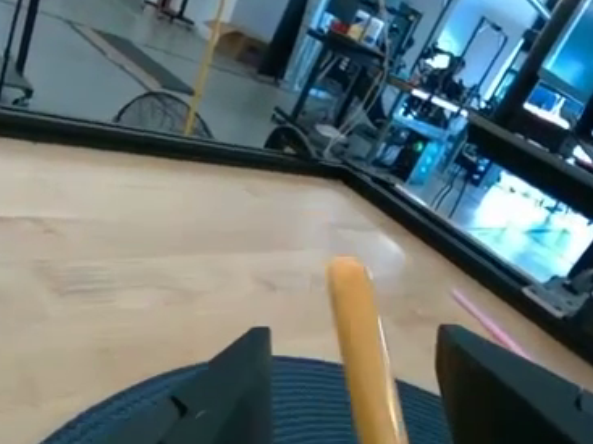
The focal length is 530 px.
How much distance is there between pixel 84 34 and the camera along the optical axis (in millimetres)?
4411

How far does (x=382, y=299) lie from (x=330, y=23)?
407.0 centimetres

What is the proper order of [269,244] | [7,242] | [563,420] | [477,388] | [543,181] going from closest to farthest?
[563,420], [477,388], [7,242], [269,244], [543,181]

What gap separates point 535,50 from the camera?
3.205 ft

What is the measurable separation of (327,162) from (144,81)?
141.40 inches

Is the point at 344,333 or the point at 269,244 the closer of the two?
the point at 344,333

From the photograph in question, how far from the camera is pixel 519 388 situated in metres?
0.073

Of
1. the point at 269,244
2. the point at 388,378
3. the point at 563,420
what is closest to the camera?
the point at 563,420

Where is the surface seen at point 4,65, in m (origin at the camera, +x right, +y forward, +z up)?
(-1.592, 2.902, 0.850)

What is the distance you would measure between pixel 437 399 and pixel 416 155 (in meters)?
4.639

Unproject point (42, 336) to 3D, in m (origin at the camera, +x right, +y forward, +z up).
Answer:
(-0.117, 0.239, -0.053)

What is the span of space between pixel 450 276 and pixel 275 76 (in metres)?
5.359

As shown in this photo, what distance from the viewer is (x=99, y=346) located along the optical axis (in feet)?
0.819

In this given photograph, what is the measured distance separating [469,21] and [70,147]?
16.585 feet

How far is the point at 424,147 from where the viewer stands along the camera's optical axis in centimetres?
478.9

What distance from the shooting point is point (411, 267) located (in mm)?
546

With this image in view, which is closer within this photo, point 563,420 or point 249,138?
point 563,420

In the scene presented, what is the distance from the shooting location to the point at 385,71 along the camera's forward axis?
13.977 feet

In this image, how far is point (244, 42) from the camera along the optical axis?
5.533 m

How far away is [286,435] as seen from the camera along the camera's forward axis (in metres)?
0.246

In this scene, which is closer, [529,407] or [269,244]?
[529,407]

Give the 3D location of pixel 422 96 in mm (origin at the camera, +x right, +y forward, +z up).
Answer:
(1104, 4633, 1097)

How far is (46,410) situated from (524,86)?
39.87 inches
